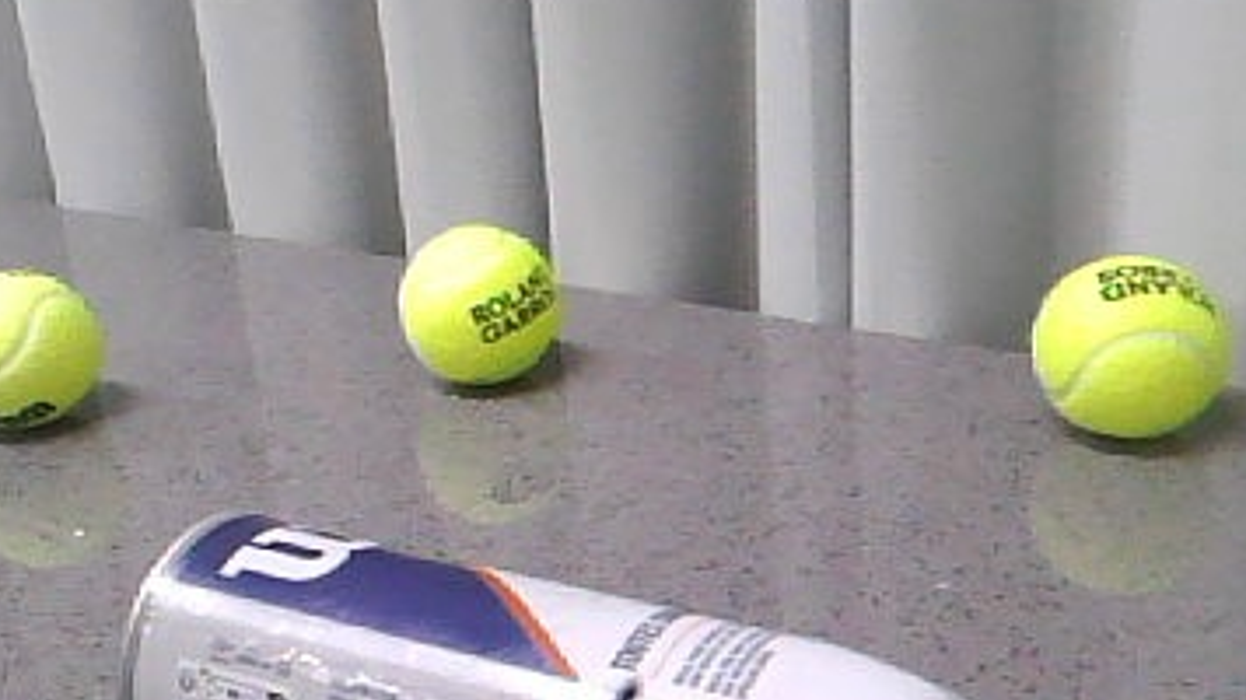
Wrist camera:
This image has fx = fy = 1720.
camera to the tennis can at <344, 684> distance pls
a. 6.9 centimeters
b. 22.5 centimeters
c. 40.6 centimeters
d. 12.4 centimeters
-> c
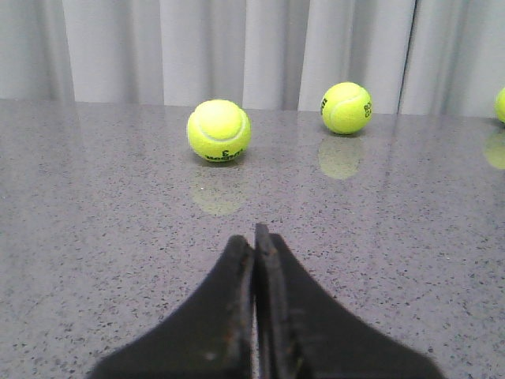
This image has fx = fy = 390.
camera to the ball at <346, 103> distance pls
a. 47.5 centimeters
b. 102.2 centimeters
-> a
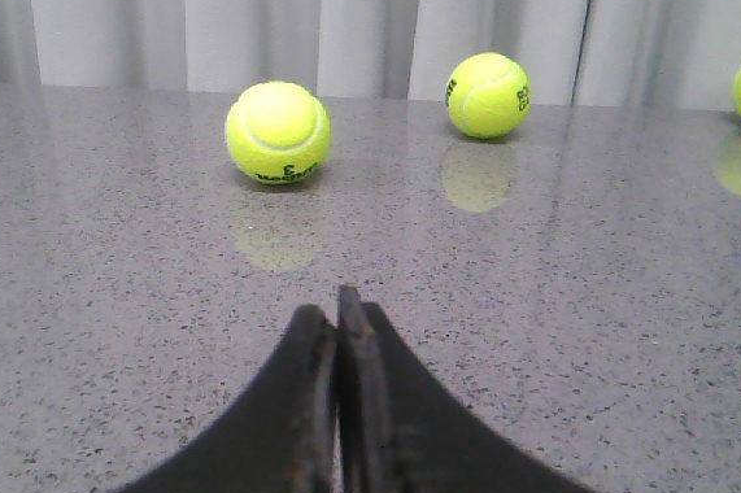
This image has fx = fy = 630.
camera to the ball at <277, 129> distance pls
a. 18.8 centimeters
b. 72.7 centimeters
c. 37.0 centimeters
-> c
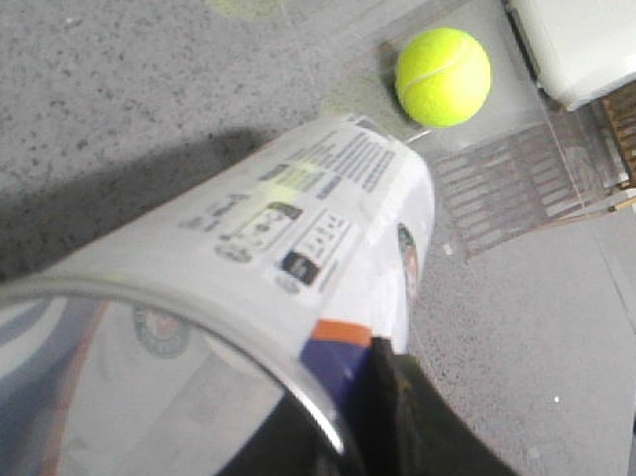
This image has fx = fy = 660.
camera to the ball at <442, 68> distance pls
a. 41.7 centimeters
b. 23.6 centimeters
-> a
